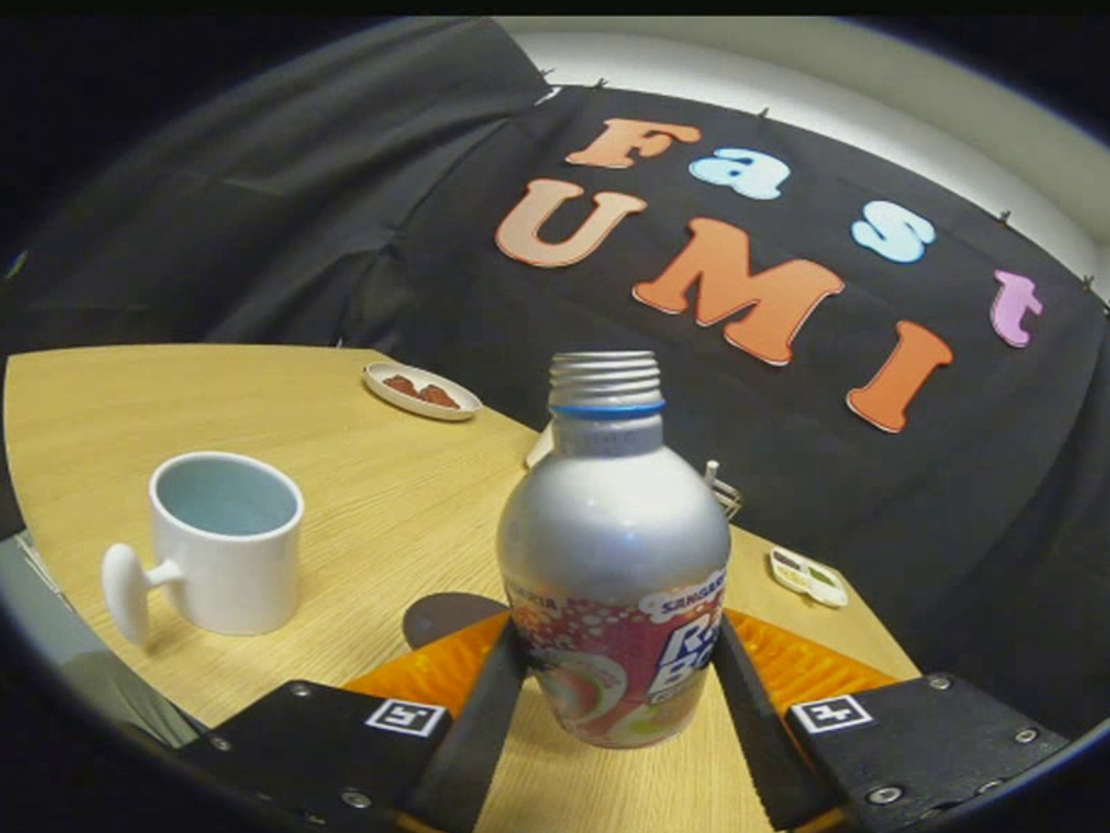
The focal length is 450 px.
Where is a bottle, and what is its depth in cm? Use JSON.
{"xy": [613, 553], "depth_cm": 10.1}
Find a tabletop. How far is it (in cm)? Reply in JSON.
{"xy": [372, 497], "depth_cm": 38.7}
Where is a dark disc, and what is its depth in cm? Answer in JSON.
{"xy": [441, 615], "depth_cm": 27.8}
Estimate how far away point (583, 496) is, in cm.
10.6
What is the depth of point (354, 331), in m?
1.050
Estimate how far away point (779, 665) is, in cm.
10.3
